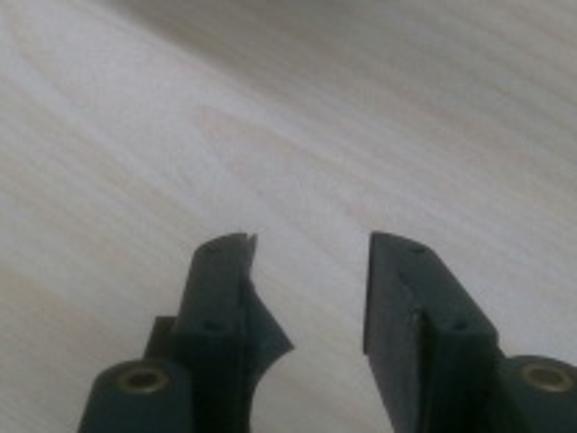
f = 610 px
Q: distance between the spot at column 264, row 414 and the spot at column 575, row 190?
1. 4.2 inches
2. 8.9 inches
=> 1
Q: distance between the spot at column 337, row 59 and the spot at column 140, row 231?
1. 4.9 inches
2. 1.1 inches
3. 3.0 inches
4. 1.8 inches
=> 3
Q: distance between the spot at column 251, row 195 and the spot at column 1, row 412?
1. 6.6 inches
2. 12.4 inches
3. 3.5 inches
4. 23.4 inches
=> 3
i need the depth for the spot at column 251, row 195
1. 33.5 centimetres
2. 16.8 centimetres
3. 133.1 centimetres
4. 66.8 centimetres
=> 2
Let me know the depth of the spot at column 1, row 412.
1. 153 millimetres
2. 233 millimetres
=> 1
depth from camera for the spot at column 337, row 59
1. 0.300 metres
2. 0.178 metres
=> 2
